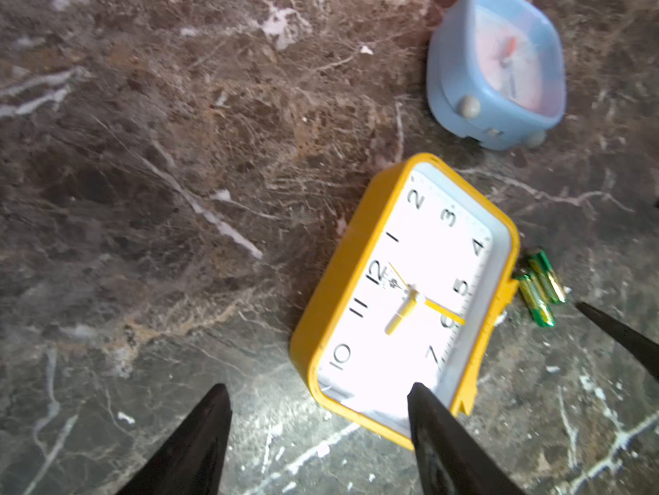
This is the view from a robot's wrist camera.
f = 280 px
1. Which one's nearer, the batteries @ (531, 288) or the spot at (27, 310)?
spot at (27, 310)
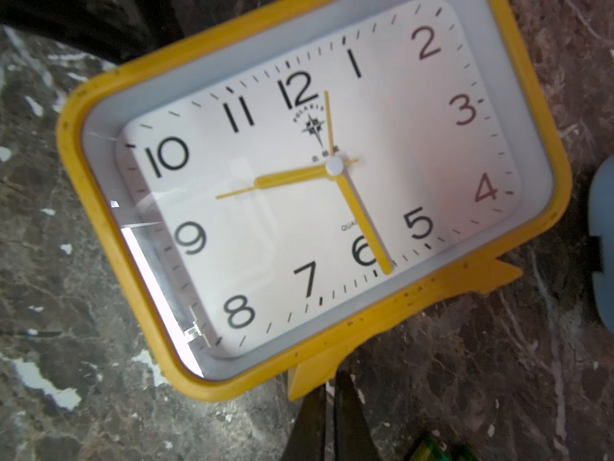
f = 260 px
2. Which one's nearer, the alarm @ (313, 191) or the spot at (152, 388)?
alarm @ (313, 191)
